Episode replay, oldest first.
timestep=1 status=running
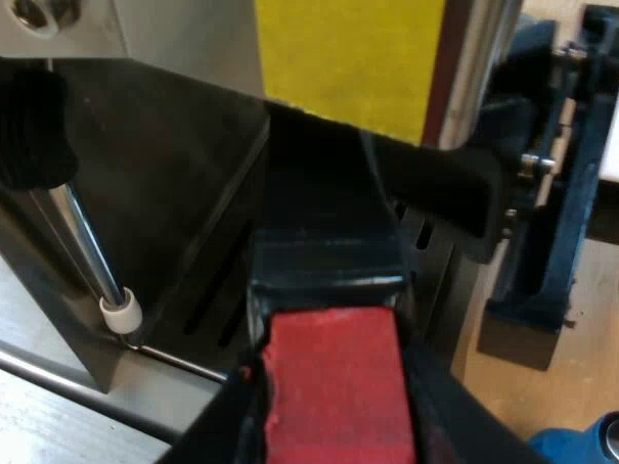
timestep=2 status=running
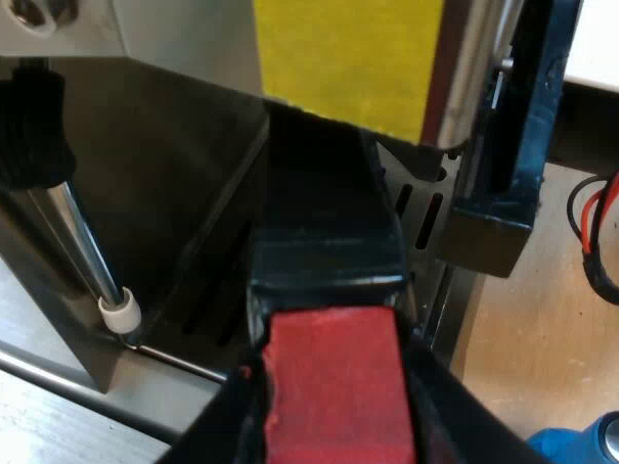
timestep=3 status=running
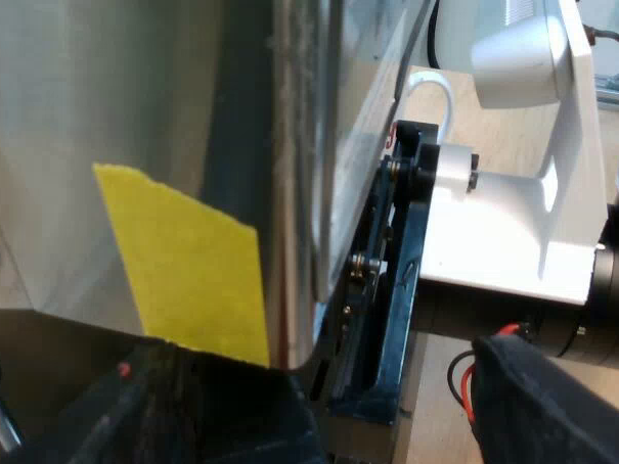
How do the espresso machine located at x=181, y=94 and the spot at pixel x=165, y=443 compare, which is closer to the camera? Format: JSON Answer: {"answer": "espresso machine located at x=181, y=94"}
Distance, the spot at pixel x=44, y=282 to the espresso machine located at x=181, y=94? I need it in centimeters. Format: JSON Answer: {"answer_cm": 5.2}
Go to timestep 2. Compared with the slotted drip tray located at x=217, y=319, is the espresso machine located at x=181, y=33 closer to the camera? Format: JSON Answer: {"answer": true}
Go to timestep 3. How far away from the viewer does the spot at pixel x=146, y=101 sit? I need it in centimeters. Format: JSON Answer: {"answer_cm": 8.8}
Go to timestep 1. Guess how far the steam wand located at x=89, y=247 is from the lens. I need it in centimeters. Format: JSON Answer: {"answer_cm": 19.6}
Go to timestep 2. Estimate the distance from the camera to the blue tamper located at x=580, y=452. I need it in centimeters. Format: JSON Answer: {"answer_cm": 23.7}
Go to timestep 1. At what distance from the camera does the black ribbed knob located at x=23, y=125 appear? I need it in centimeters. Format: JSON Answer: {"answer_cm": 14.9}
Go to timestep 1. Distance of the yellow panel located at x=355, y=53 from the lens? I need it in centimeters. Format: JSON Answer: {"answer_cm": 8.4}
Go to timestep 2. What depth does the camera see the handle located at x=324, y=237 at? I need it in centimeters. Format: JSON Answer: {"answer_cm": 10.0}
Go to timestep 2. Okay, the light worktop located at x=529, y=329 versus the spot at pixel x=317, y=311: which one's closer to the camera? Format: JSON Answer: {"answer": "spot at pixel x=317, y=311"}
